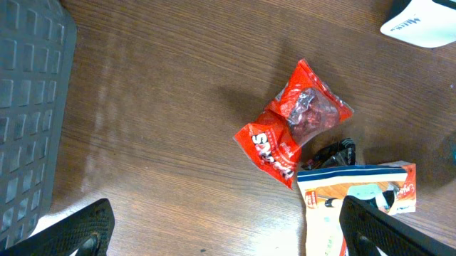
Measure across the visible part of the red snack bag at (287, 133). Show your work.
Real size ≈ 14.1 cm
Edges: (258, 167), (327, 87)
Size in the image = √((327 − 258)² + (167 − 87)²) = 106 px
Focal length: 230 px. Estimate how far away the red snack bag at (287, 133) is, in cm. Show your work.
Distance = focal length × real size ÷ size in the image = 230 × 14.1 ÷ 106 = 30.6 cm
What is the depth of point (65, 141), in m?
0.34
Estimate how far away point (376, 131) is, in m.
0.35
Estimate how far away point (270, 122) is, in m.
0.30
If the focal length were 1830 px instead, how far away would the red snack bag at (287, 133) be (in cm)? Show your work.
Distance = focal length × real size ÷ size in the image = 1830 × 14.1 ÷ 106 = 243.4 cm
